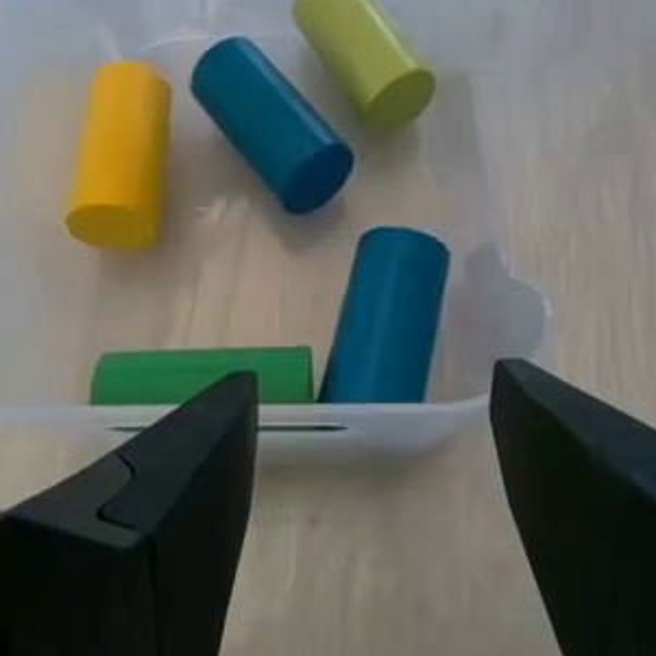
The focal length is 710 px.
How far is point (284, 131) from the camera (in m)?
0.228
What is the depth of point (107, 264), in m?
0.246
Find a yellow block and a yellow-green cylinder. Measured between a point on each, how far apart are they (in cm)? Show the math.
Yellow block: at (116, 195), depth ≈ 22.0 cm
Yellow-green cylinder: at (373, 62), depth ≈ 23.7 cm
Gap across the image ≈ 9.5 cm
Depth gap = 23.7 − 22.0 = 1.7 cm
Total distance = √(gap across the image² + depth gap²) = √(9.5² + 1.7²) = 9.7 cm
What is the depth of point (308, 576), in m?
0.197
